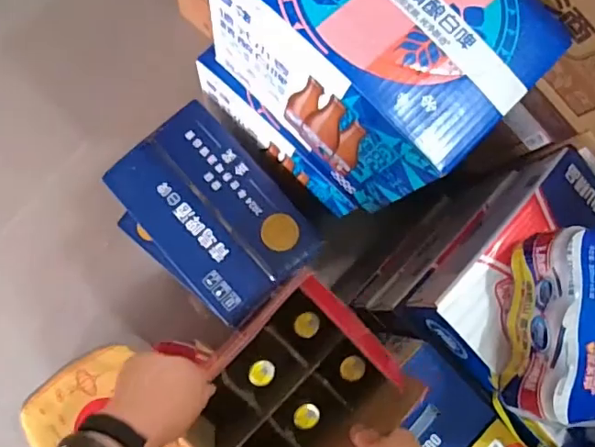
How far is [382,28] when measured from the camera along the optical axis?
45.9cm

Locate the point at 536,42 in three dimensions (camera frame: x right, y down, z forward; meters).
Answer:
(0.223, -0.176, 0.478)

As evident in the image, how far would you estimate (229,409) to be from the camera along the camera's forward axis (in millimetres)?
758

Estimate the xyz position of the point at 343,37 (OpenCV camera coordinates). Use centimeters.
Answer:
(4.0, -15.7, 45.7)

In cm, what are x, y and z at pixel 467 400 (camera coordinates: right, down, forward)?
(21.3, 21.3, 65.2)

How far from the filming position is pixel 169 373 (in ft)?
1.621

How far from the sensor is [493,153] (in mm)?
853

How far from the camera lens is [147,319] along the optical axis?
3.763 ft

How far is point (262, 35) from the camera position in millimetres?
520

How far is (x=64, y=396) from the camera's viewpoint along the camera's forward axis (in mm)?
876

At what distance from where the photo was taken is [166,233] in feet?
2.530

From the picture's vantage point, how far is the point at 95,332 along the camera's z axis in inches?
45.03
